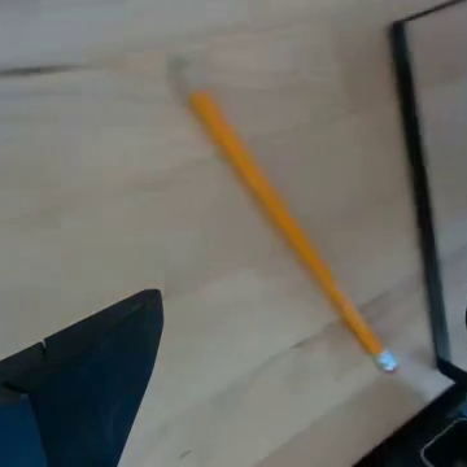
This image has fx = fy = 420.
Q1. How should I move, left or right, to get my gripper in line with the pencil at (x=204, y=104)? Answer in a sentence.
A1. To grasp the pencil, the jaws have to slide left.

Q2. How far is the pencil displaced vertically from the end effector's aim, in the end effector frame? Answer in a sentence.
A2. In the wrist camera image, the vertical offset of the pencil from the gripper's pointing line is 0.049 m up.

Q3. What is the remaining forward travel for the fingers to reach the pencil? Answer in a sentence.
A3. The pencil lies ahead of the gripper tips, along the gripper axis, by 0.071 m.

